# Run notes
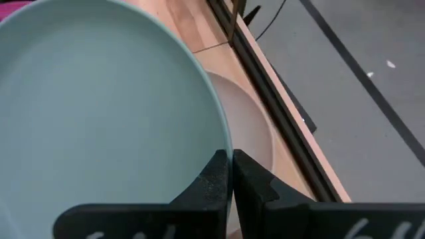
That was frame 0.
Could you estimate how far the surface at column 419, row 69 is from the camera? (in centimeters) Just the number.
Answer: 140.6
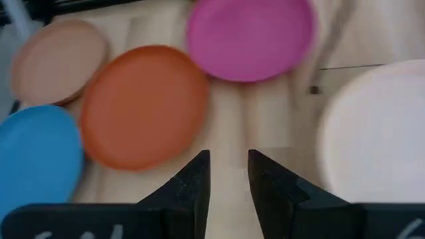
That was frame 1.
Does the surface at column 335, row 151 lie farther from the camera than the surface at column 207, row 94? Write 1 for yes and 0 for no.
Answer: 0
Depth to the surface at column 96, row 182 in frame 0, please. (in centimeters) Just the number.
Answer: 14.0
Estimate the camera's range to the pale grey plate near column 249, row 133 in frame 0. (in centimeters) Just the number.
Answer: 25.2
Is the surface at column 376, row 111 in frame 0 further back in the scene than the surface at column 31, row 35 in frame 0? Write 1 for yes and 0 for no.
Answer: 1
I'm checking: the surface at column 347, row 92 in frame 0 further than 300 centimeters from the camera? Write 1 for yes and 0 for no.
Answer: 0
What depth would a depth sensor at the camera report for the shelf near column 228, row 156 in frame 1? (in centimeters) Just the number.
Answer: 28.4
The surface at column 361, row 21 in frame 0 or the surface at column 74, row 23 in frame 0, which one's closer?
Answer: surface at column 74, row 23 in frame 0
